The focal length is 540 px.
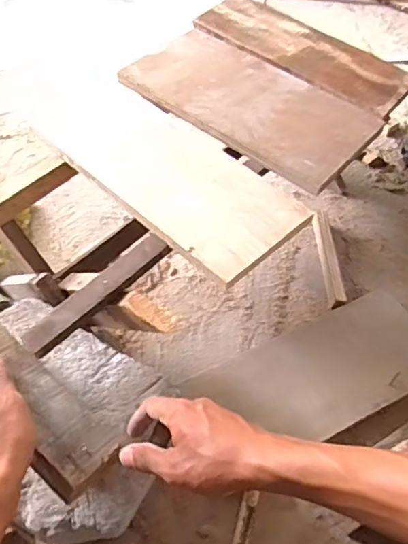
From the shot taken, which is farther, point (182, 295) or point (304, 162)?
point (182, 295)

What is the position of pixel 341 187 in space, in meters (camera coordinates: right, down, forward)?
(0.238, -0.147, 0.927)

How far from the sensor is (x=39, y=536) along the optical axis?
54.2cm

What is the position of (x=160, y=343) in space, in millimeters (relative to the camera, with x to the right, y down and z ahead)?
(-60, 97, 737)

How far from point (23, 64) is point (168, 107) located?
0.528 metres

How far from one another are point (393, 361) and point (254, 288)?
0.215m

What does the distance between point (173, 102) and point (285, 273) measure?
0.305 meters

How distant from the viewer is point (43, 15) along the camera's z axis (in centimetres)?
124.0

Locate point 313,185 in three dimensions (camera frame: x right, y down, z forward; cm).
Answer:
(13.2, -10.4, 64.7)

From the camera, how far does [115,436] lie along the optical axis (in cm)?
52.8

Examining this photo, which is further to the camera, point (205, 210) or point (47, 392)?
point (205, 210)

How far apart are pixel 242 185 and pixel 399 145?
1.662 feet

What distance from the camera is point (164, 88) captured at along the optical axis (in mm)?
735

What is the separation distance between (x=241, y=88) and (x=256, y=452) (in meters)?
0.520

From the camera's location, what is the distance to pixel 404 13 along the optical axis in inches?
51.50

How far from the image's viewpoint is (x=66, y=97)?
0.991 metres

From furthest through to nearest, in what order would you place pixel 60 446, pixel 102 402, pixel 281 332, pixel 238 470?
pixel 281 332 → pixel 102 402 → pixel 60 446 → pixel 238 470

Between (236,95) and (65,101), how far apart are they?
38.7 centimetres

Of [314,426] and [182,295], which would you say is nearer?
[314,426]

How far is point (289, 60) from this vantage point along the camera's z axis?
2.626 feet

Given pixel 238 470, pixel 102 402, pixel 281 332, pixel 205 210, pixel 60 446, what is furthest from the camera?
pixel 281 332

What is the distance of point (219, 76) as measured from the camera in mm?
756

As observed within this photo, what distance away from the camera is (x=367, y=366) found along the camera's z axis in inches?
28.31
